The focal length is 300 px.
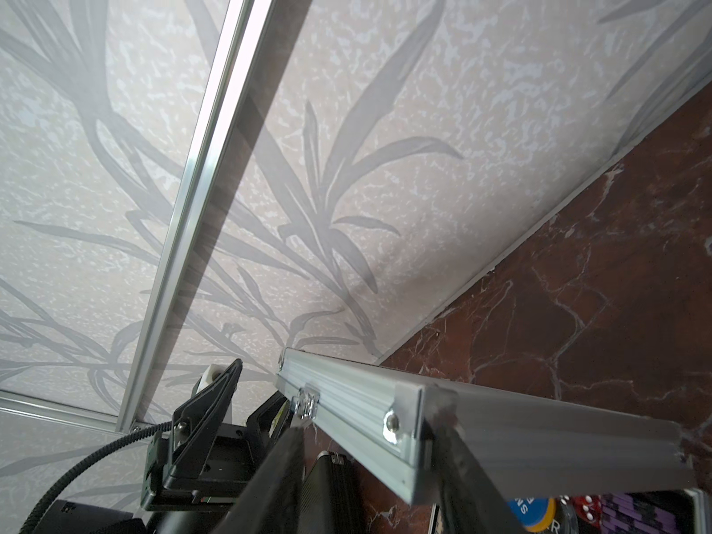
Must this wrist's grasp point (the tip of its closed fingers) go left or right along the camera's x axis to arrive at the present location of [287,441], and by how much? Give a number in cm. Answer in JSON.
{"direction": "left", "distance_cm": 2.3}

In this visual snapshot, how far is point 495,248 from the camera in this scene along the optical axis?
0.44 meters

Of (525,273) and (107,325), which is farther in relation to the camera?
(107,325)

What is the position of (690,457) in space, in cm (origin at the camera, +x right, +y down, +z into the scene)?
(22.9, 12.1, 19.6)

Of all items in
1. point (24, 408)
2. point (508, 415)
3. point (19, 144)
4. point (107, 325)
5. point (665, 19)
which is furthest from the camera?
point (24, 408)

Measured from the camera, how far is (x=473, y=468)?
2.84 inches

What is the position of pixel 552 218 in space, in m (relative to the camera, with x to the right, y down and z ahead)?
(0.244, -0.055, 0.363)

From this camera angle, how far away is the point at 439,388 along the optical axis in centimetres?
9.3

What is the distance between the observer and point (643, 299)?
0.25m

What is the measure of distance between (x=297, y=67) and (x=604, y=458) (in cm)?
36.7

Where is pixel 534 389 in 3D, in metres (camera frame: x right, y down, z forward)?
(0.186, 0.118, 0.304)

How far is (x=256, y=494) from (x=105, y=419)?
1.00 metres

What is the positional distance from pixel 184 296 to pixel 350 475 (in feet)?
1.30

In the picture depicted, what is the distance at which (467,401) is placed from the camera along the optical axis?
9.7cm

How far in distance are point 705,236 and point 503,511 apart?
0.31 m

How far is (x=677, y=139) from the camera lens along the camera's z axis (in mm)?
277

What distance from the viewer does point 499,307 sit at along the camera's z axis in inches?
15.07

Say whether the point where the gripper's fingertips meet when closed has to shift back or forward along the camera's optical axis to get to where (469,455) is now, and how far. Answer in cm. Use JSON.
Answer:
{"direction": "back", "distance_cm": 1.8}

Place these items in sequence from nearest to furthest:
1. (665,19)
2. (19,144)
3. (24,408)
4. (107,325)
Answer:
1. (665,19)
2. (19,144)
3. (107,325)
4. (24,408)

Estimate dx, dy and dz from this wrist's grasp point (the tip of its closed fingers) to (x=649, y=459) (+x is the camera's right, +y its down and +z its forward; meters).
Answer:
(0.153, 0.044, 0.059)

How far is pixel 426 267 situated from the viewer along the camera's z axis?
1.541 ft

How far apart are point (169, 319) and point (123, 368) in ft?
0.72

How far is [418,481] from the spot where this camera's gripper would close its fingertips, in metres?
0.02

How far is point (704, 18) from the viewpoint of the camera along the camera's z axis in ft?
0.88

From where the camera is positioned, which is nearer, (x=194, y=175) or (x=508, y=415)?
(x=508, y=415)

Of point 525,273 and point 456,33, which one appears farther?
point 525,273

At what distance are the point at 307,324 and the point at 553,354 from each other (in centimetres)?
39.5
